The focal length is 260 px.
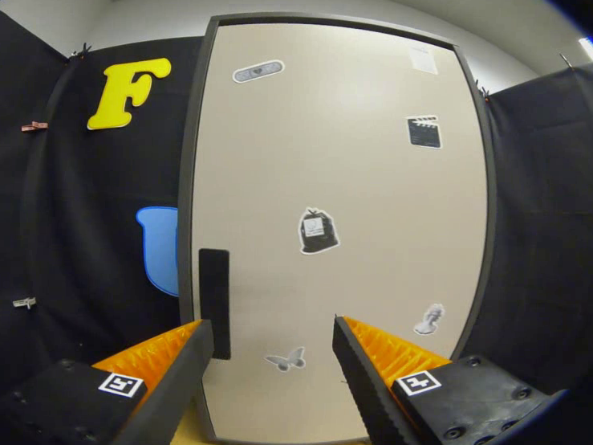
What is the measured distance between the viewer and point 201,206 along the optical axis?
27.3cm

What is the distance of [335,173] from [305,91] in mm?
121

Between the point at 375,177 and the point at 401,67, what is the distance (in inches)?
7.48

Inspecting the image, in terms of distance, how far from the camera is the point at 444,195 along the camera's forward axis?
0.28 m

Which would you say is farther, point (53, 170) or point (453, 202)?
point (53, 170)

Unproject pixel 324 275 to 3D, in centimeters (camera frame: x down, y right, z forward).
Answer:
(6.5, 3.1, 27.9)

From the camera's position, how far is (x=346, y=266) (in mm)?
279

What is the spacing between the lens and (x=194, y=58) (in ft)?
2.32

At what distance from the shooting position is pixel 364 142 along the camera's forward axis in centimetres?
27.8

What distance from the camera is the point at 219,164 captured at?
0.27 metres

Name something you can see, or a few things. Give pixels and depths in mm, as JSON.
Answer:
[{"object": "shoe cabinet door", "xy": [340, 236], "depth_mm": 278}]

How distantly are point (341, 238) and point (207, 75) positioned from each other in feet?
0.92

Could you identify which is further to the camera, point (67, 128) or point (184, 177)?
point (67, 128)

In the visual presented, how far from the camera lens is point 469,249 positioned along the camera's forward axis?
28.4 centimetres

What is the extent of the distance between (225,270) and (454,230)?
0.904ft

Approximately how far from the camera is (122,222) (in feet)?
2.30

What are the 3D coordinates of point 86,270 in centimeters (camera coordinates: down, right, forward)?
(19.2, -68.6, 65.3)
